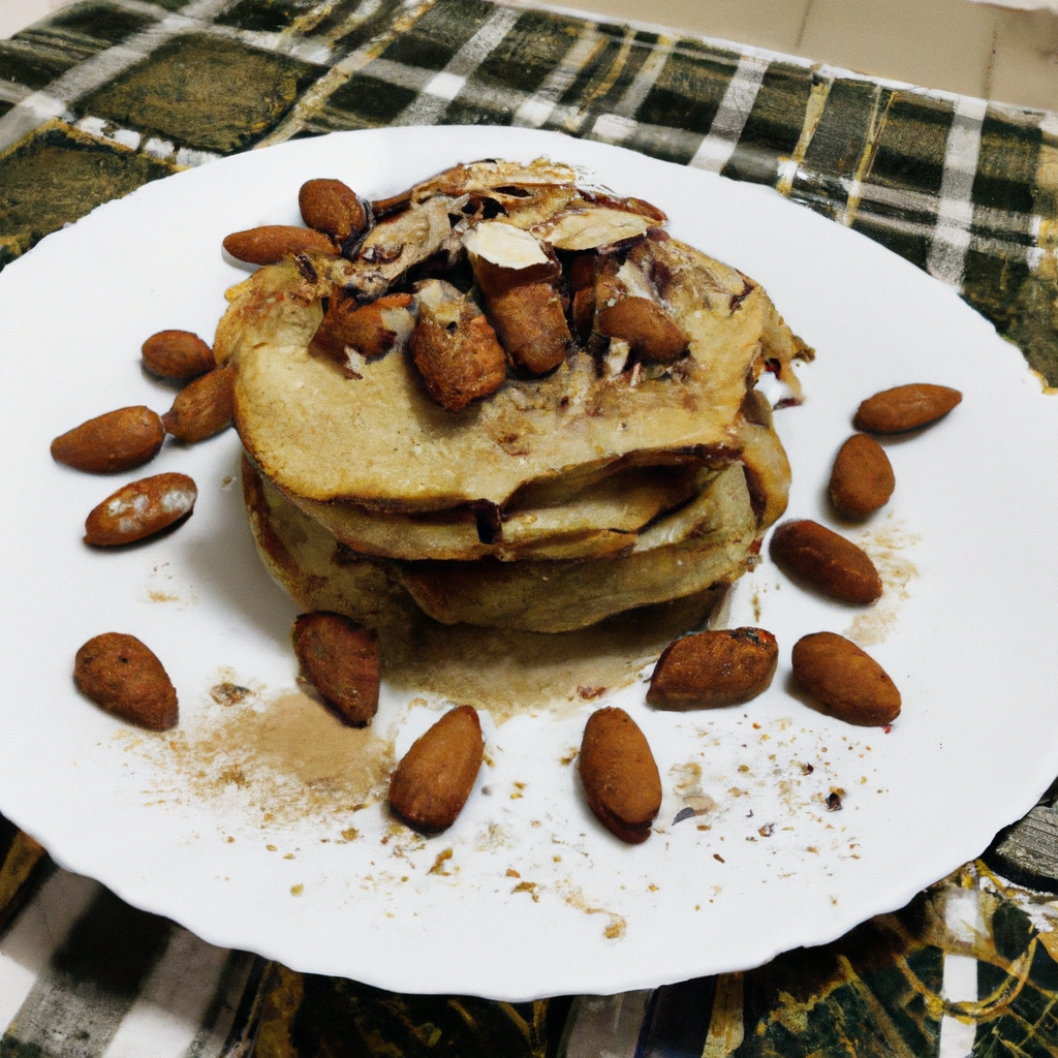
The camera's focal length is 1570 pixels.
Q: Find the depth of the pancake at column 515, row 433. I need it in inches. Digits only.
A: 10.5
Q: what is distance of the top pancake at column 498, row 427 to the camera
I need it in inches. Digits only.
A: 10.6
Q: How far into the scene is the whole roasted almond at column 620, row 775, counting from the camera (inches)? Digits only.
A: 10.4
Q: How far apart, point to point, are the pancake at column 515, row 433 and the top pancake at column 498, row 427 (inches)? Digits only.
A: 0.1
